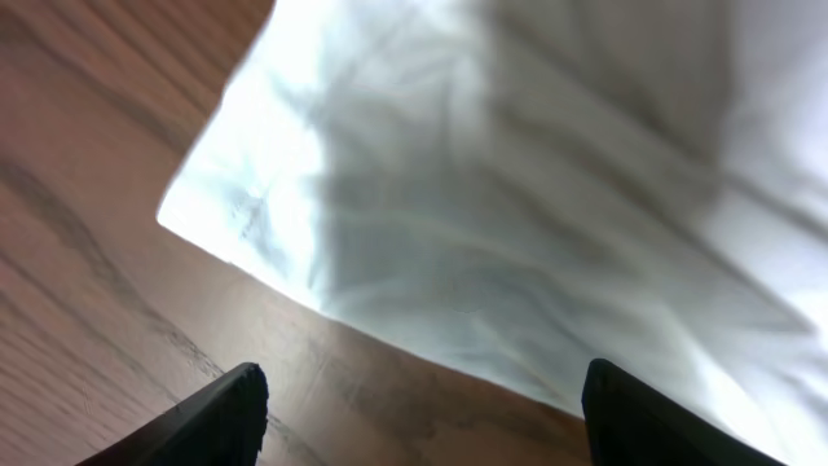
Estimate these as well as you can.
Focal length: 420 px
Move the end effector until it points at the white garment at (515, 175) — how far in each direction, sideways and vertical? Answer: 0.036 m to the right and 0.024 m up
how far ahead of the gripper tips is the white garment along its axis Answer: 0.076 m
